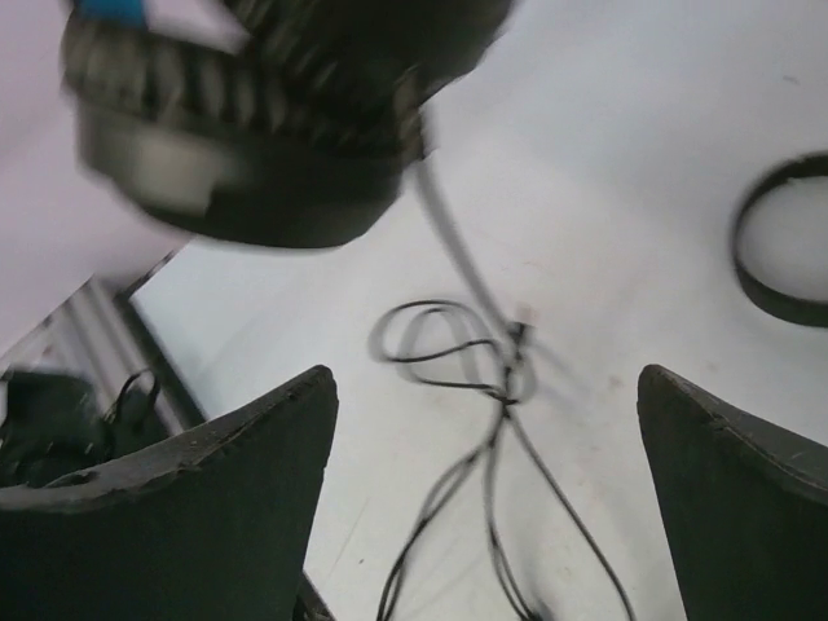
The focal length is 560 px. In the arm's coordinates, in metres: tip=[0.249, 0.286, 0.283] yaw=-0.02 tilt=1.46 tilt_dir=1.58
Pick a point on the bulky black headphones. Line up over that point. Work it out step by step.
Bulky black headphones: pixel (243, 141)
Spot straight below the gripper: (609, 549)
Offset right in the picture ≈ -0.048 m
Offset up in the picture ≈ 0.051 m
Picture right, in the arm's axes = (cos(yaw), sin(yaw)) = (cos(-0.02), sin(-0.02)) = (1.000, -0.020)
Picture up, in the arm's axes = (-sin(yaw), cos(yaw)) = (0.020, 1.000)
Move = offset right × picture right + offset up × picture up = -0.048 × (1.000, -0.020) + 0.051 × (0.020, 1.000) = (-0.047, 0.052) m
Goal = tip + move = (0.249, 0.286) + (-0.047, 0.052) = (0.202, 0.338) m
Distance to move = √((-0.047)² + 0.052²) = 0.070 m
Lined up already (within 0.02 m)? 0.070 ≥ 0.02, so no
